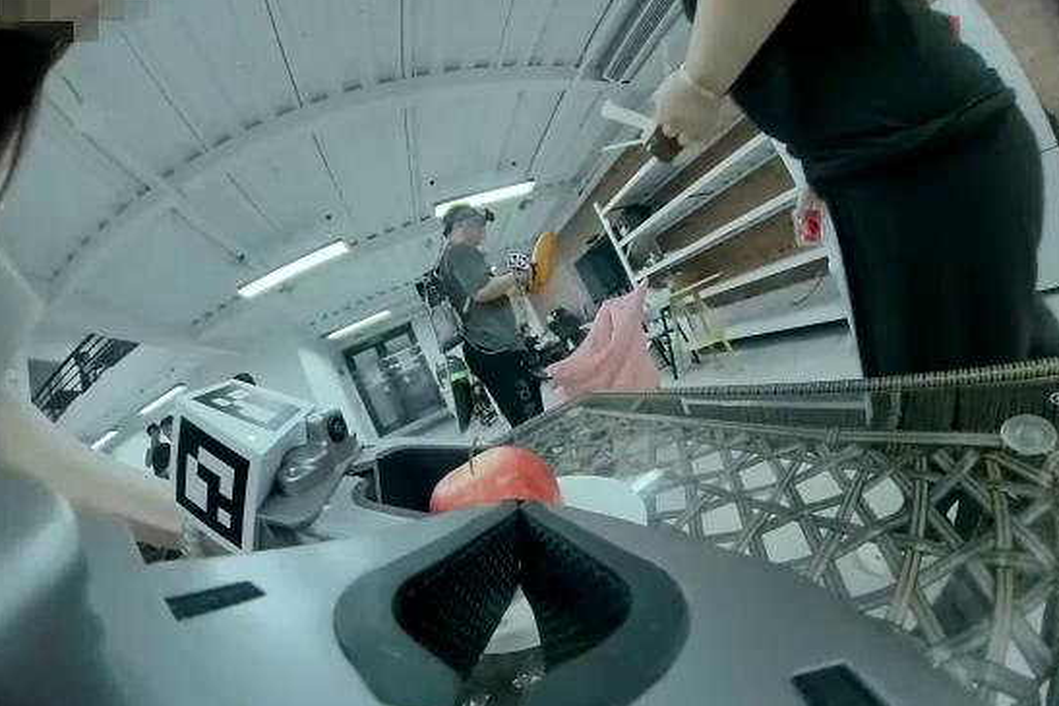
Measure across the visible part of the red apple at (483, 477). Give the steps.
Physical span ≈ 6.5 cm
Opposite edges: (439, 482), (551, 472)
Apparent span = √((551 − 439)² + (482 − 472)²) = 112 px
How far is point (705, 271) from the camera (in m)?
2.901
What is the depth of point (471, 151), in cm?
273.4
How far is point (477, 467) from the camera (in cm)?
16.3
